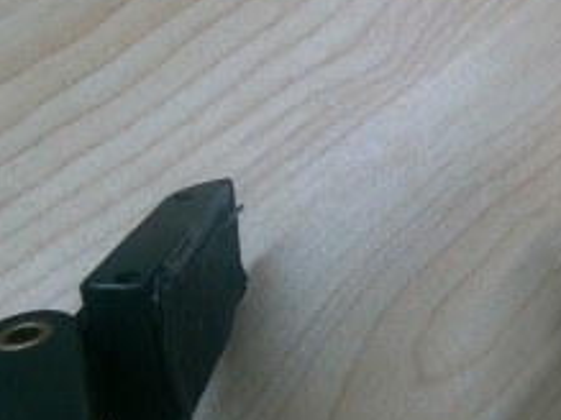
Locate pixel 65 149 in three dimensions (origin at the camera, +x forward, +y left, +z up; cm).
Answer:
(13.1, 4.6, 1.3)

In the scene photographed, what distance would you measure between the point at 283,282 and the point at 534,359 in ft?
0.16

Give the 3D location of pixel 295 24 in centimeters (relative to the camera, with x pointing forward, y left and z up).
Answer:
(14.0, -0.4, 4.6)

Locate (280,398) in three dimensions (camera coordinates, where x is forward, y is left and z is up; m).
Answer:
(0.099, 0.000, -0.033)

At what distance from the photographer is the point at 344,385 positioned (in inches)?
3.86

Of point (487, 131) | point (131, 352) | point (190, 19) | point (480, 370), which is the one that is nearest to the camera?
point (131, 352)

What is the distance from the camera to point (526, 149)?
114 mm

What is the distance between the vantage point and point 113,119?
0.439 feet

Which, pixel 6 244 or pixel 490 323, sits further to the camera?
pixel 6 244

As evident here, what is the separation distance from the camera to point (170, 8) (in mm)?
148

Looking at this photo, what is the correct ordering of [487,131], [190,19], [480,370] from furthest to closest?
[190,19] → [487,131] → [480,370]

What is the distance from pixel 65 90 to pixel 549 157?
0.364 feet

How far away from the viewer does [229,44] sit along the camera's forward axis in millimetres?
140

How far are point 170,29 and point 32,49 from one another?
3.3 cm

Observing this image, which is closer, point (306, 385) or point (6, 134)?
point (306, 385)

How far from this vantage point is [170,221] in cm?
8.4

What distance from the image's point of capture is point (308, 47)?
13.6cm

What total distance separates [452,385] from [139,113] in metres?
0.09

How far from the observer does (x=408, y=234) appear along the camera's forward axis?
0.11 meters

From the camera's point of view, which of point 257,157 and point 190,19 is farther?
point 190,19

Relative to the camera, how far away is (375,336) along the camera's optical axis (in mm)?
101

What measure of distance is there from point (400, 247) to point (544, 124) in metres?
0.04

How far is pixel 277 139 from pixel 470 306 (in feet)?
0.18
